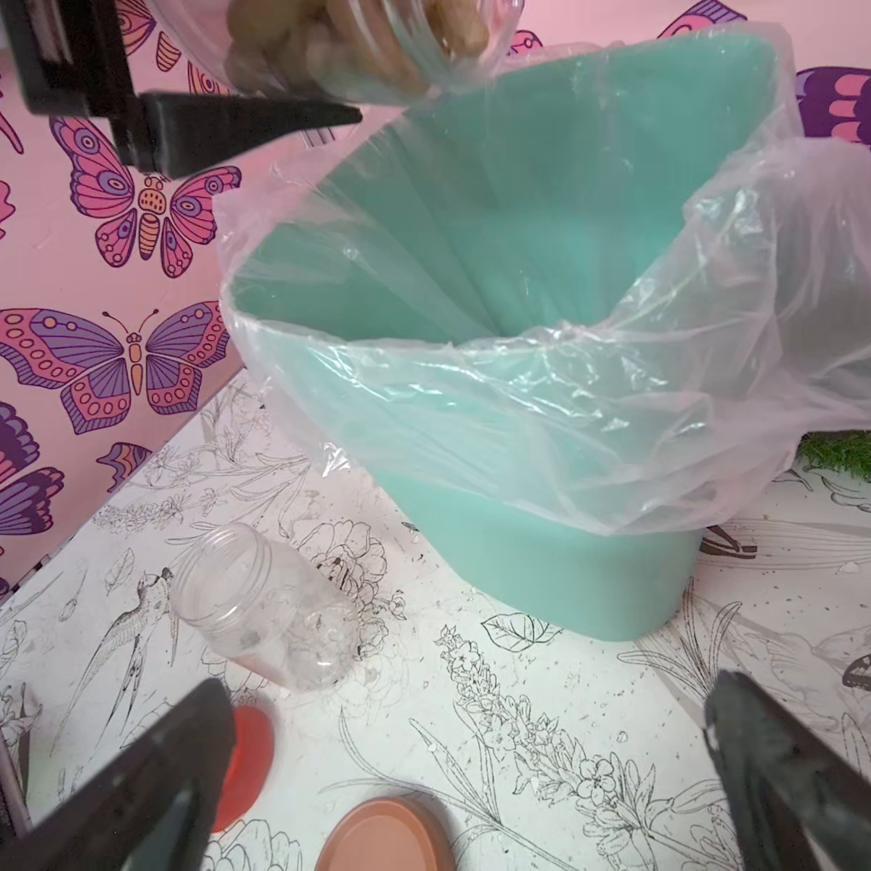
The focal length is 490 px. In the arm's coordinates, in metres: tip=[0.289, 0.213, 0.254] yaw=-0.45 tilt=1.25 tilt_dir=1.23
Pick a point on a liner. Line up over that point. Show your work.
Liner: pixel (766, 338)
Spot straight below the gripper: (617, 856)
Gap right in the picture ≈ 0.082 m
Gap up in the picture ≈ 0.080 m
Picture right, in the arm's axes = (cos(yaw), sin(yaw)) = (cos(-0.45), sin(-0.45)) = (0.900, -0.435)
Picture up, in the arm's axes = (-sin(yaw), cos(yaw)) = (0.435, 0.900)
Move = gap right * picture right + gap up * picture up = 0.082 * (0.900, -0.435) + 0.080 * (0.435, 0.900) = (0.109, 0.036) m
Target = tip + move = (0.289, 0.213) + (0.109, 0.036) = (0.398, 0.249) m
Distance to move = sqrt(0.109^2 + 0.036^2) = 0.115 m
Already lined up (within 0.02 m)? 0.115 >= 0.02, so no
